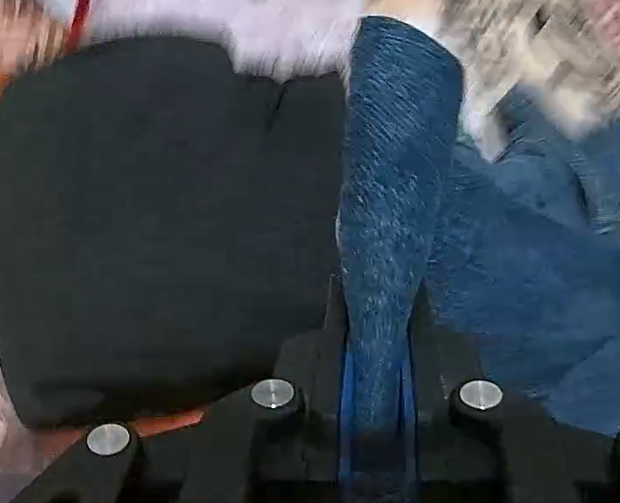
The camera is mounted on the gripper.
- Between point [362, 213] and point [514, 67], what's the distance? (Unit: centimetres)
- Around 40 cm
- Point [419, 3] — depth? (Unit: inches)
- Around 18 in
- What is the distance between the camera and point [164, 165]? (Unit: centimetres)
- Around 28 cm
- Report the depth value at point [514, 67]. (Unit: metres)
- Around 0.43 m
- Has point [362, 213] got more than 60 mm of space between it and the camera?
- Yep
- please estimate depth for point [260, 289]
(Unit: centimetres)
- Around 22 cm
